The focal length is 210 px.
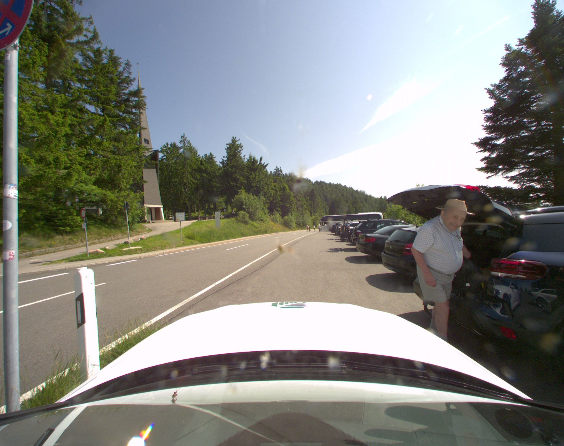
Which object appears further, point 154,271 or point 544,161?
point 544,161

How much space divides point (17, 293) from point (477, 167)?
2036 centimetres

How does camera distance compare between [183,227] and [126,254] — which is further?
[183,227]

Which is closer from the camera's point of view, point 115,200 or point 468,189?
point 468,189

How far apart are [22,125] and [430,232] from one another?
372cm

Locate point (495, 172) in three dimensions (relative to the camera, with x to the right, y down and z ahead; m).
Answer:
(11.75, -2.72, 11.83)

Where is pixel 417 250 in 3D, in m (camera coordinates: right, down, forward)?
(1.52, 0.32, 2.44)

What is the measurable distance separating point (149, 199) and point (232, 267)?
125 ft

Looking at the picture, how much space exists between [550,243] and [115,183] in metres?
29.4

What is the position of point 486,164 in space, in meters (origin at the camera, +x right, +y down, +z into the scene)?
(10.73, -3.00, 11.30)

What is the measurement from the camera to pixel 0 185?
1068cm

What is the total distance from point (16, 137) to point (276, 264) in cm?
686

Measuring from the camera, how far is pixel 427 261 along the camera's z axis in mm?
2446

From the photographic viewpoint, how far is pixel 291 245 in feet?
48.8

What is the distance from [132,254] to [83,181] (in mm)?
8795

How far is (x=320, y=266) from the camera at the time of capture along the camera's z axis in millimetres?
7359

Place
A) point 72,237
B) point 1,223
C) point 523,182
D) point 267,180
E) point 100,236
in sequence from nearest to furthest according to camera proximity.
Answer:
point 523,182 < point 1,223 < point 72,237 < point 100,236 < point 267,180

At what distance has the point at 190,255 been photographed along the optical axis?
1174 centimetres

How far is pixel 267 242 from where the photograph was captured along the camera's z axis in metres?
19.5

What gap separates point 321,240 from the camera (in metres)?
18.9

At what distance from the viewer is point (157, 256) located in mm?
12516

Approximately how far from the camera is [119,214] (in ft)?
71.4

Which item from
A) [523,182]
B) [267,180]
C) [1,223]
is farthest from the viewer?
[267,180]
